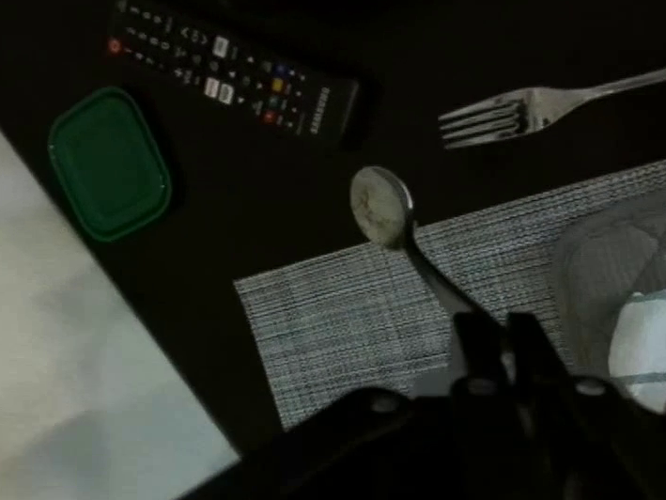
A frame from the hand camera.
At what distance from the camera does the green lid at column 111, row 165 appear in inches? 19.2
At what distance from the camera does the remote at column 236, row 71 appear in inches? 15.9
At what distance from the camera does the fork at column 607, row 85 appear in inches? 13.0
At what distance from the camera does the spot at pixel column 452, row 249 appear in inches? 15.2
At what distance from the camera does the spot at pixel column 281, row 331 appear in inches? 17.9
